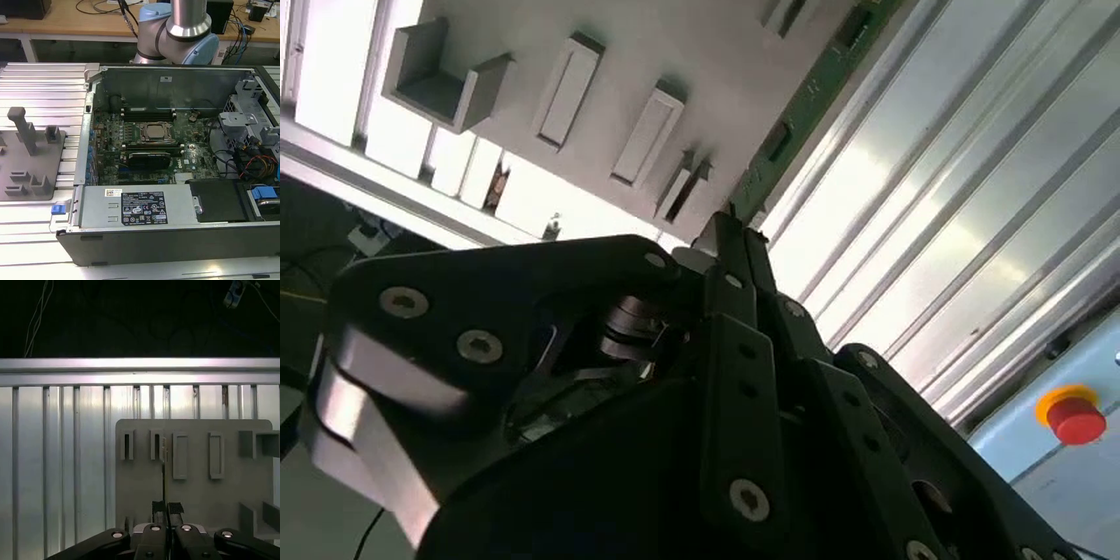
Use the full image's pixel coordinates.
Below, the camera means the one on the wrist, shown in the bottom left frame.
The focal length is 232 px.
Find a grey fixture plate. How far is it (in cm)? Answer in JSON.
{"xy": [198, 490], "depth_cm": 29.8}
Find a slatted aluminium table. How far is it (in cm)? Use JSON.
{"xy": [35, 455], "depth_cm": 29.9}
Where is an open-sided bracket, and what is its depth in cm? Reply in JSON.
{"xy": [262, 443], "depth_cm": 30.2}
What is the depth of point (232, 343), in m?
1.166
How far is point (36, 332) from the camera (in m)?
1.139
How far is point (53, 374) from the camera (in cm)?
30.5
